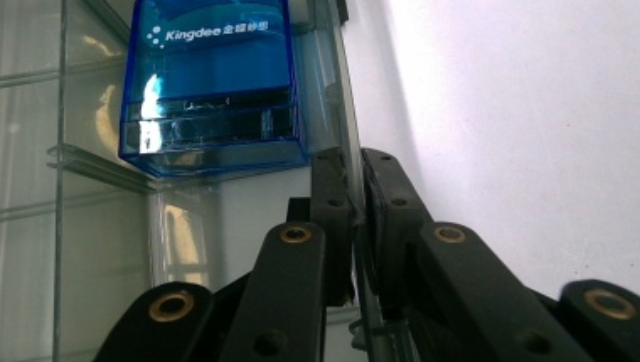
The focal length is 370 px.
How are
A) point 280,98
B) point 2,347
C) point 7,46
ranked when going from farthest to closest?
point 7,46 → point 2,347 → point 280,98

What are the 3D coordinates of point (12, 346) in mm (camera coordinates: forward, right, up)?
(119, -99, -53)

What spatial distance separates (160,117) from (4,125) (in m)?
0.082

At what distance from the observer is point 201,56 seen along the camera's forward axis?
105 mm

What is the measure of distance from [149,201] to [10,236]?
5.6cm

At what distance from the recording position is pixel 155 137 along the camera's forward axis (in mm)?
101

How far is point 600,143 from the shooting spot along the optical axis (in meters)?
0.105

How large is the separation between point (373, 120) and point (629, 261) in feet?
0.267

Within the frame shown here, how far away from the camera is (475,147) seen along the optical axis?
0.110m

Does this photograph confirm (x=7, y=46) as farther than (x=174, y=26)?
Yes

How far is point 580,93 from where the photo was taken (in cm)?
10.9

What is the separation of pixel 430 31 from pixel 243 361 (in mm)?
115

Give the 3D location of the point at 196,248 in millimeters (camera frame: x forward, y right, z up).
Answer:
(116, -39, -21)

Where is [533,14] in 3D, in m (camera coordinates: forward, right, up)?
(0.117, 0.070, 0.054)

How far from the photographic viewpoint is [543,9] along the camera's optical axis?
117 mm

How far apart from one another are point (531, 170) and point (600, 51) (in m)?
0.045

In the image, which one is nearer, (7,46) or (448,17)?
(448,17)

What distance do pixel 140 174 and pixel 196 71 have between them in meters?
0.035

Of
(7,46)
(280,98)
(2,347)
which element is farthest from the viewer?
(7,46)

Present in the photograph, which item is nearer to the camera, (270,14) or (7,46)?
(270,14)

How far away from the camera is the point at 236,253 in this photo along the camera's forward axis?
4.46 inches

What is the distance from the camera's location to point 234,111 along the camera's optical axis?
0.327 feet

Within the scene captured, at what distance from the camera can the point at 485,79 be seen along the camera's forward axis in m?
0.115
